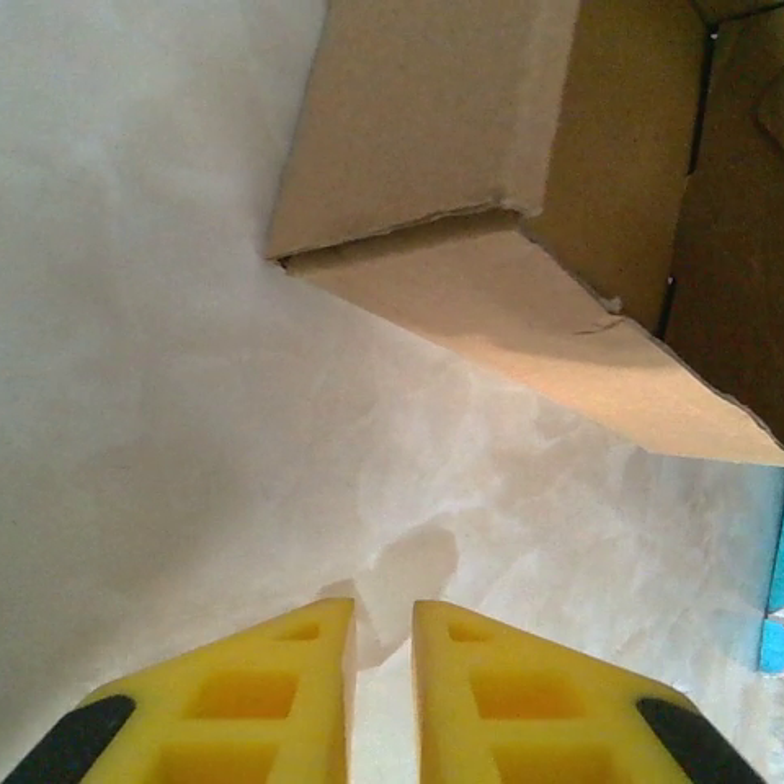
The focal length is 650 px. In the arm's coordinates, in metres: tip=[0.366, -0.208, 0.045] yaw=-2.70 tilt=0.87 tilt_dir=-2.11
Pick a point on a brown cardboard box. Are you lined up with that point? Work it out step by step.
Brown cardboard box: at (490, 188)
Spot straight below the gripper: (270, 587)
Gap right in the picture ≈ -0.004 m
Gap up in the picture ≈ 0.059 m
Picture right, in the arm's axes = (cos(yaw), sin(yaw)) = (cos(-2.70), sin(-2.70)) = (-0.904, -0.427)
Picture up, in the arm's axes = (-sin(yaw), cos(yaw)) = (0.427, -0.904)
Move = gap right · picture right + gap up · picture up = -0.004 · (-0.904, -0.427) + 0.059 · (0.427, -0.904) = (0.029, -0.052) m
New position = tip + move = (0.366, -0.208) + (0.029, -0.052) = (0.395, -0.260) m
Distance to move = √(0.029² + (-0.052)²) = 0.060 m
Lined up (within 0.02 m)? 0.060 ≥ 0.02, so no
